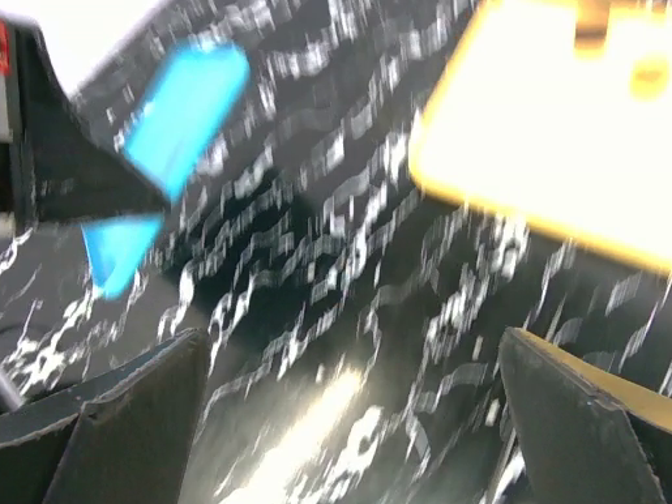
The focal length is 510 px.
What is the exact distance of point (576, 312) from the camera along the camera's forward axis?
37.5cm

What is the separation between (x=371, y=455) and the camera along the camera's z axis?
375 millimetres

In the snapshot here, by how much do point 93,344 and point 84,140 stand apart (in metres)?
0.273

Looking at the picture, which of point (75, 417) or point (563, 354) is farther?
point (563, 354)

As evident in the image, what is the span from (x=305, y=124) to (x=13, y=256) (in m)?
0.345

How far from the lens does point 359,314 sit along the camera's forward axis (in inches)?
16.67

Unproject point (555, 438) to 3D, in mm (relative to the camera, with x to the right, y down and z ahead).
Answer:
(47, 40, 105)

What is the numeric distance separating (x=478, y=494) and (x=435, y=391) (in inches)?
3.04

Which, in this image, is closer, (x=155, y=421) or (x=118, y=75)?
(x=155, y=421)

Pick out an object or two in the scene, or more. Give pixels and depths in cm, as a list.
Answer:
- tray [563, 178]: 41.8 cm
- lid [178, 105]: 35.6 cm

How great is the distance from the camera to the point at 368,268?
438 millimetres

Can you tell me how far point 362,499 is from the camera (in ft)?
1.197

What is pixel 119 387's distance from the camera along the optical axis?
10.1cm

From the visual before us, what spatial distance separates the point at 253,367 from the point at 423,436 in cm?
15.2

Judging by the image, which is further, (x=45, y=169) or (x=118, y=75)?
(x=118, y=75)

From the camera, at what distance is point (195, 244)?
1.637ft

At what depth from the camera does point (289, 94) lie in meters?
0.543

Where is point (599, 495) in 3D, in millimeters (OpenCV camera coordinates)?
(46, 43, 85)
